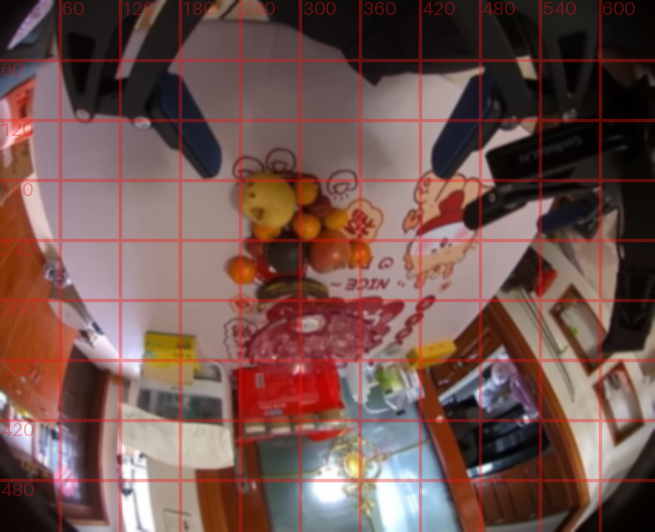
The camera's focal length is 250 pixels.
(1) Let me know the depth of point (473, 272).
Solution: 56.0 cm
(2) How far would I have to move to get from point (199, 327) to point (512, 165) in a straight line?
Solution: 57.7 cm
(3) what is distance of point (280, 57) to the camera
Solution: 22.2 cm
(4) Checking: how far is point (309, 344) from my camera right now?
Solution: 58.3 cm
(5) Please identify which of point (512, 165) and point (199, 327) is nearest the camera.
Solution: point (512, 165)
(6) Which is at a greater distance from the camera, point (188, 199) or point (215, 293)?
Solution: point (215, 293)
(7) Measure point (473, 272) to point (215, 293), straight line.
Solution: 59.8 cm
